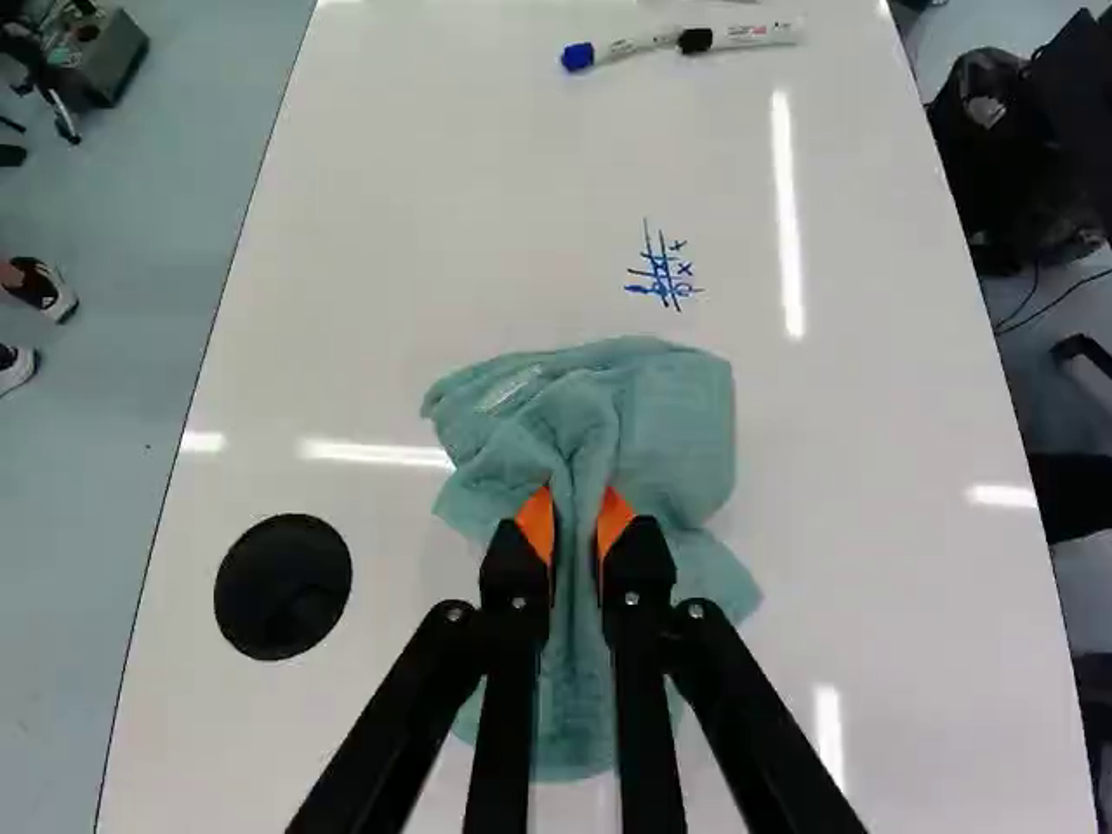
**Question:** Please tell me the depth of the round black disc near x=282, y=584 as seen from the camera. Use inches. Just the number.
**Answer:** 10.6

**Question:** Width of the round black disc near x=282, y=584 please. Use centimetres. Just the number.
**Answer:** 9.1

